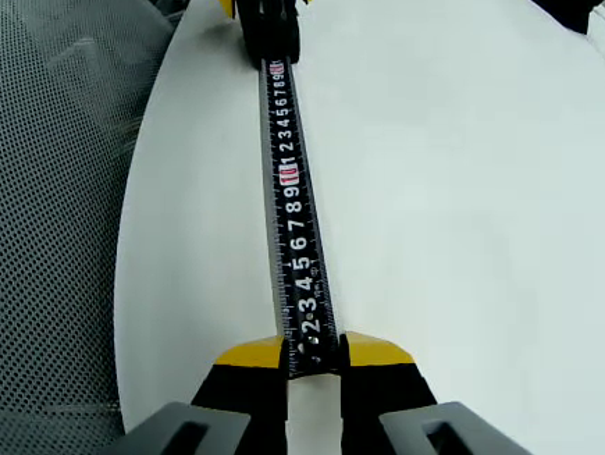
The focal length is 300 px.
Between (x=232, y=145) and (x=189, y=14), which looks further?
(x=189, y=14)

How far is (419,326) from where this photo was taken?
132mm

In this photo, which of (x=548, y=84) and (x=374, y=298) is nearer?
(x=374, y=298)

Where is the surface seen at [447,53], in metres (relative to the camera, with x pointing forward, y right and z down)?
(0.208, 0.130, -0.152)

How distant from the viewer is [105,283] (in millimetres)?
175

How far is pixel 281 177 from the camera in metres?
0.162

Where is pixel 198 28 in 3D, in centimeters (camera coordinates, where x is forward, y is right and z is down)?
(26.3, -12.0, -22.1)

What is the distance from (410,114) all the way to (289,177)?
97mm

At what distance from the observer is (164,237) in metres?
0.164

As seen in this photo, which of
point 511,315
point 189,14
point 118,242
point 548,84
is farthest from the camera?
point 189,14

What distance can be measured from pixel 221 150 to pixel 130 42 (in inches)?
7.51

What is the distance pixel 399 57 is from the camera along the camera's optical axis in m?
0.208

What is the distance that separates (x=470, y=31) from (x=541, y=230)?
0.226m

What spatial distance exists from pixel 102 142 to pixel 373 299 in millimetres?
227

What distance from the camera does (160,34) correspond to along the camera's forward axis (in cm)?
26.1

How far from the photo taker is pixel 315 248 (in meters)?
0.145

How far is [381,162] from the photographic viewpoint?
170mm

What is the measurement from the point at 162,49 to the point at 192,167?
7.92 inches

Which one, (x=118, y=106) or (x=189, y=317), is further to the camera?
(x=118, y=106)

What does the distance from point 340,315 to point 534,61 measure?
31.7cm

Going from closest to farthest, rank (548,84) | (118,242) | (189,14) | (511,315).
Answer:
1. (511,315)
2. (118,242)
3. (548,84)
4. (189,14)

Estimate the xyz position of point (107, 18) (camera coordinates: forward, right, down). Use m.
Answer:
(0.191, -0.198, -0.201)

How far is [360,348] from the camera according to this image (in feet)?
0.308
